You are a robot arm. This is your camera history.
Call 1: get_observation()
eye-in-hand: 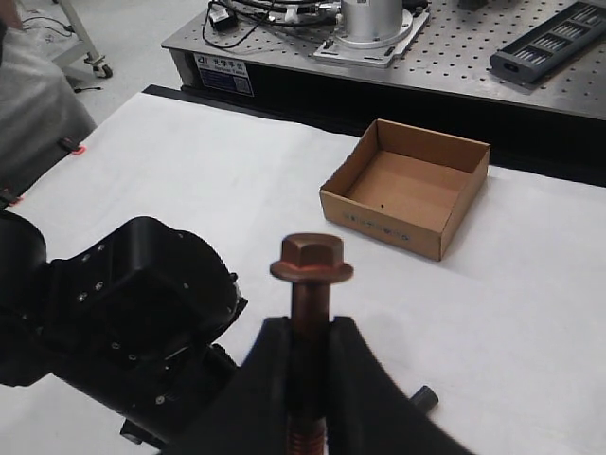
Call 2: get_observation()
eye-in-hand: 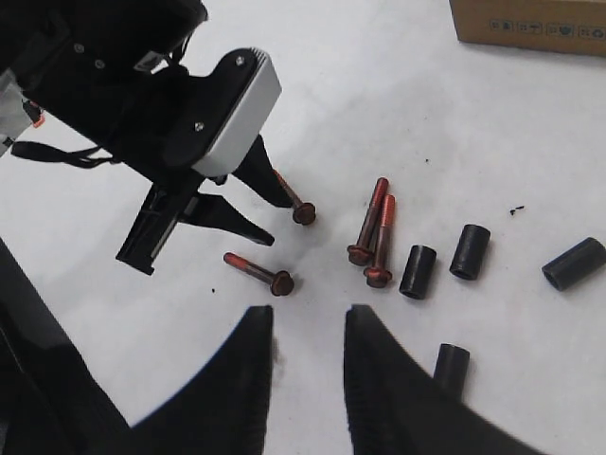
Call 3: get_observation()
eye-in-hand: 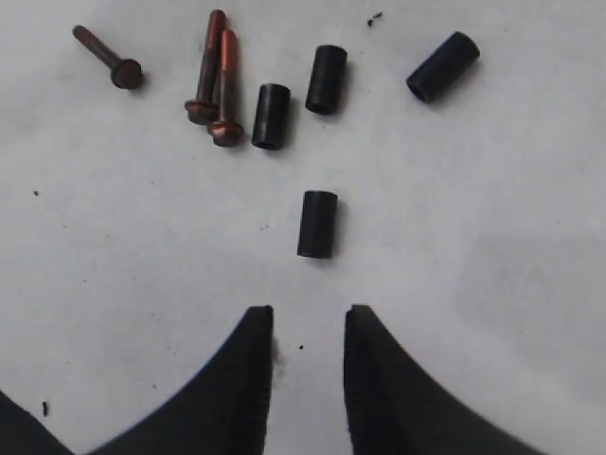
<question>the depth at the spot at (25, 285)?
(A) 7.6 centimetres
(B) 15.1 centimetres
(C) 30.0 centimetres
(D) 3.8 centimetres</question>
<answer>(C) 30.0 centimetres</answer>
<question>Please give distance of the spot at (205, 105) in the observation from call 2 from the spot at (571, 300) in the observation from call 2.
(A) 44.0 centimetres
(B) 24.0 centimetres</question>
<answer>(B) 24.0 centimetres</answer>
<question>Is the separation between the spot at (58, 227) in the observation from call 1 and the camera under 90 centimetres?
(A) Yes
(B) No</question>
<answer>(A) Yes</answer>
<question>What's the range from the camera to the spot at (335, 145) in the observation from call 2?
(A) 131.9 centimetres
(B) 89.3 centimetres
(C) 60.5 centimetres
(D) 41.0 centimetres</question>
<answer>(D) 41.0 centimetres</answer>
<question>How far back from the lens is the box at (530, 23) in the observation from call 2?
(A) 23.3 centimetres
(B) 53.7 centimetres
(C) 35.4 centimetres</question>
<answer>(C) 35.4 centimetres</answer>
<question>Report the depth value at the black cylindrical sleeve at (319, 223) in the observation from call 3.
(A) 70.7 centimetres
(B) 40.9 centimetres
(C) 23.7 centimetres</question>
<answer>(C) 23.7 centimetres</answer>
